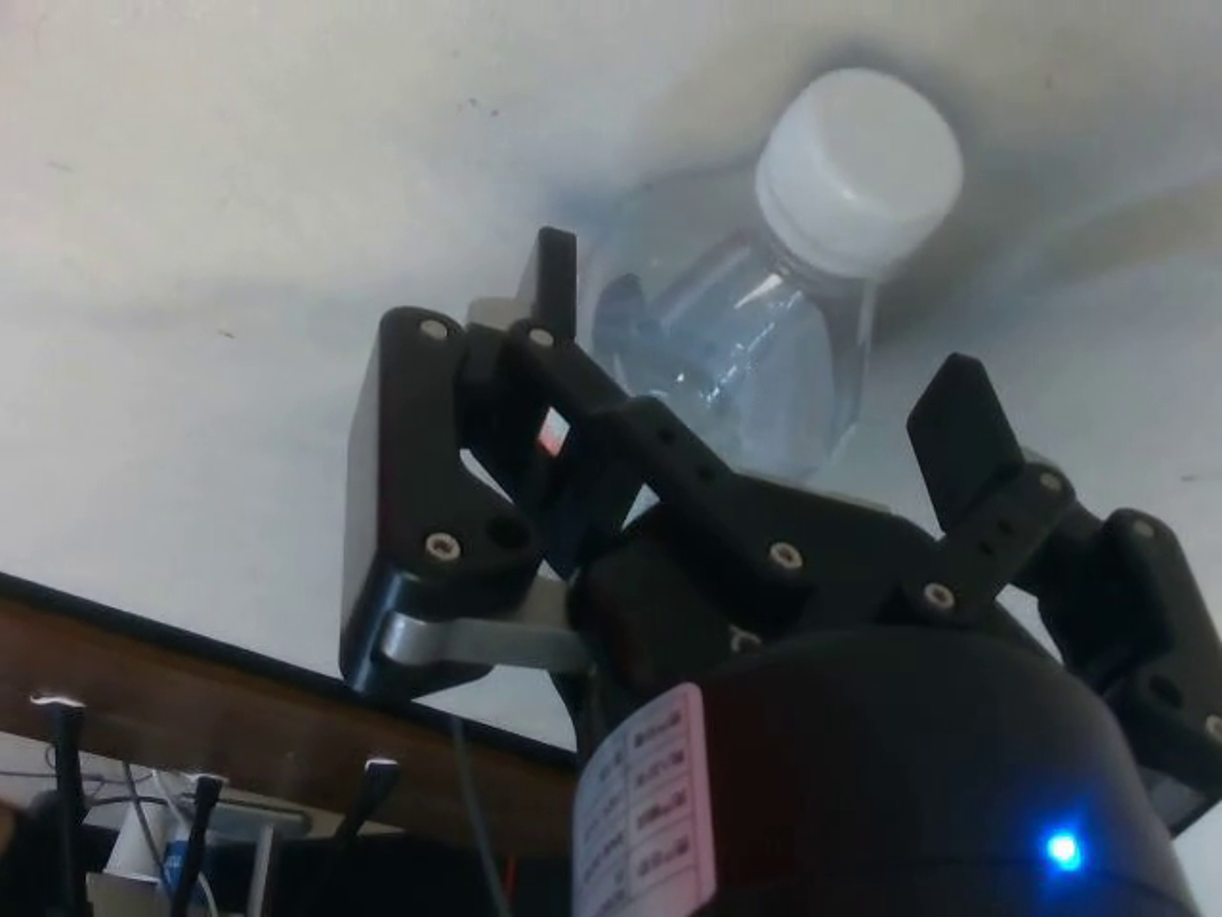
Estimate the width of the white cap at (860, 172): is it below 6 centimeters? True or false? true
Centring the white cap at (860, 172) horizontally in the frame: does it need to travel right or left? left
